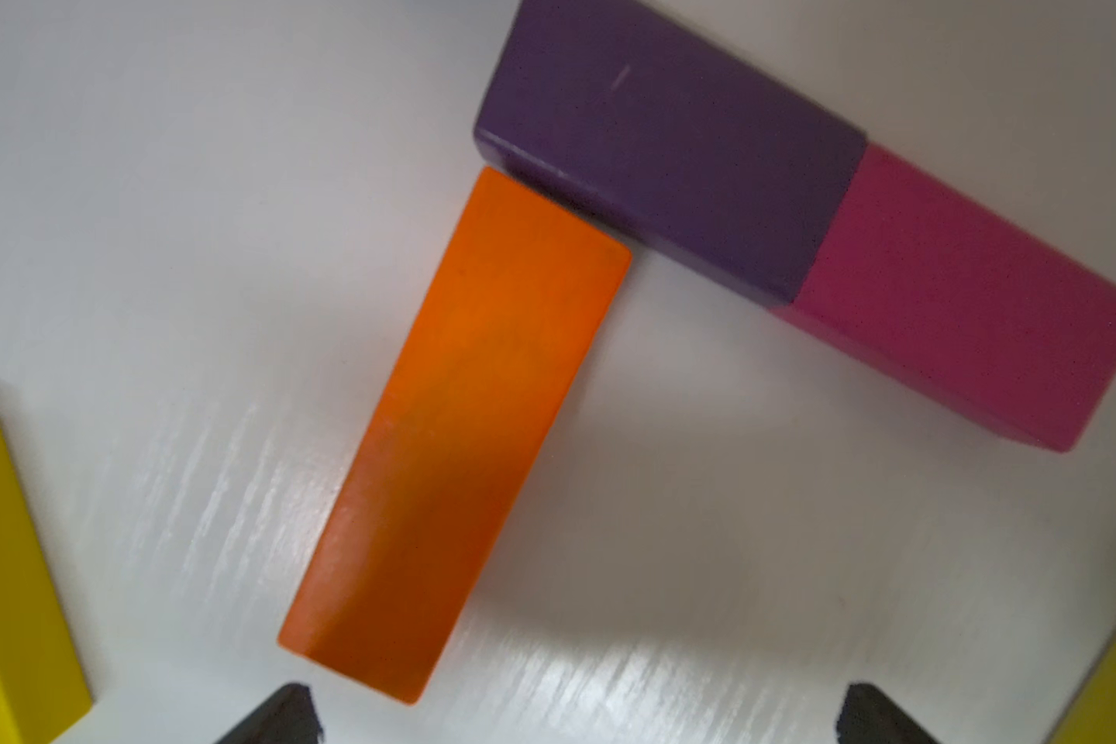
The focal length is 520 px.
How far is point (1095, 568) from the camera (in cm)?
11.8
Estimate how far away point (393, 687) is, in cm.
9.9
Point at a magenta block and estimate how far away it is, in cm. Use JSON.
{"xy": [935, 292], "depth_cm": 9.4}
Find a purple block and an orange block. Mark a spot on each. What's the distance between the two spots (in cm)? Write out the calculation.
Purple block: at (645, 128), depth ≈ 8.7 cm
Orange block: at (532, 270), depth ≈ 9.0 cm
Gap across the image ≈ 2.9 cm
Depth gap = 9.0 - 8.7 = 0.3 cm
Total distance = sqrt(gap across the image^2 + depth gap^2) = sqrt(2.9^2 + 0.3^2) = 2.9 cm
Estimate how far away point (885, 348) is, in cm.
9.4
